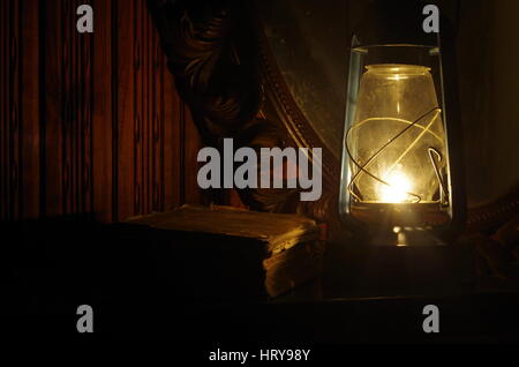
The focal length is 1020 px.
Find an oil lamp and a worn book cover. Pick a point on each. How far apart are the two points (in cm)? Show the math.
Oil lamp: pixel (397, 147), depth ≈ 106.4 cm
Worn book cover: pixel (228, 252), depth ≈ 94.3 cm
Offset in the image plane ≈ 19.9 cm
Depth offset = 106.4 − 94.3 = 12.1 cm
Distance = √(offset in the image plane² + depth offset²) = √(19.9² + 12.1²) = 23.3 cm
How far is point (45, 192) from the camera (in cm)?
102.9
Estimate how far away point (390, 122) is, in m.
1.078
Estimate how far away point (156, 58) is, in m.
1.156
